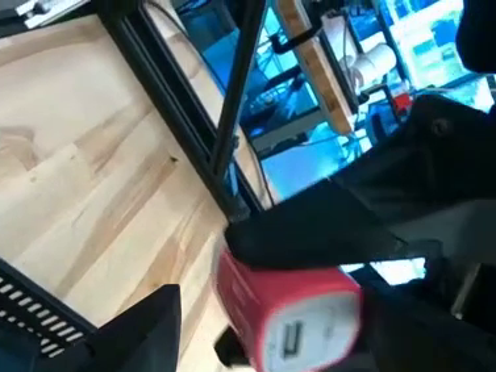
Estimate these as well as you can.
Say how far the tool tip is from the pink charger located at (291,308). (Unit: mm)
12 mm
